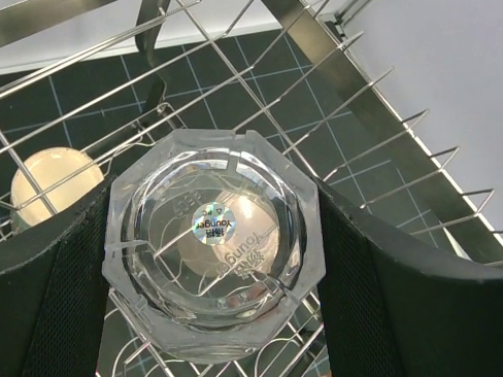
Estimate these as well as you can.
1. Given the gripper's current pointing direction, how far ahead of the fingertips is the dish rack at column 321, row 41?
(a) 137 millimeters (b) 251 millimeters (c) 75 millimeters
(a)
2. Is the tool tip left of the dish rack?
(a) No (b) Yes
(b)
